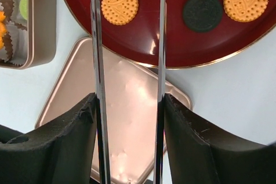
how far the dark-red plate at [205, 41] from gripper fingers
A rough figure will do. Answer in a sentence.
The distance from the fingertips to the dark-red plate at [205, 41] is 17 cm.
